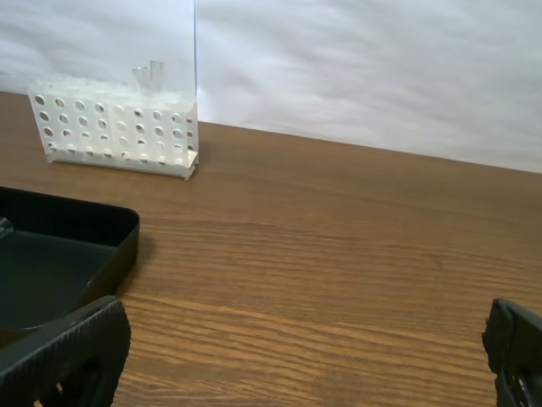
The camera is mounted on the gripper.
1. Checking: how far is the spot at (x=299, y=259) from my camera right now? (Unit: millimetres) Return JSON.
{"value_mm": 368}
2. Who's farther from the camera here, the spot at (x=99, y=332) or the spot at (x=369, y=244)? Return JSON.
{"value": "spot at (x=369, y=244)"}
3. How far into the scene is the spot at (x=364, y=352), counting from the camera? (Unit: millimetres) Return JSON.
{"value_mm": 283}
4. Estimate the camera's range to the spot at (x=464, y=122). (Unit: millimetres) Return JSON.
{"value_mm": 569}
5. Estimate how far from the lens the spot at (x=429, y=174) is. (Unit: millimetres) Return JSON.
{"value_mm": 550}
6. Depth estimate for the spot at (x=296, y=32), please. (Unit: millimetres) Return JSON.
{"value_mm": 543}
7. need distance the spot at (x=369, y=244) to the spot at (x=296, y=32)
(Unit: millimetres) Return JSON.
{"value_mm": 337}
